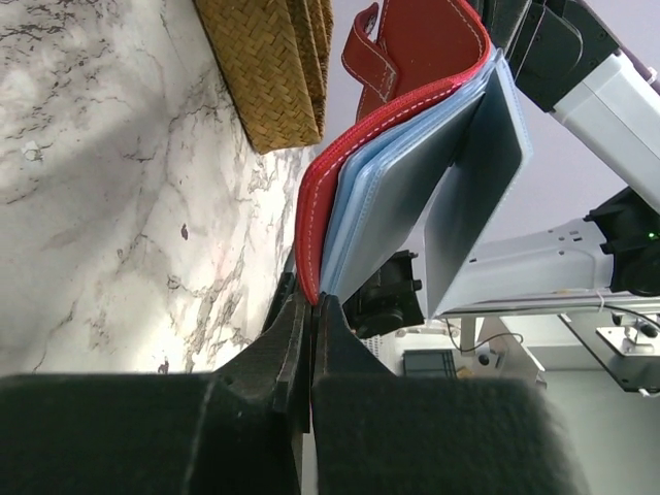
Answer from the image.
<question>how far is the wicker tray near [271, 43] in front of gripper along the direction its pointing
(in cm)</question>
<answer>21.7</answer>
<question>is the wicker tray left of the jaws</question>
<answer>Yes</answer>
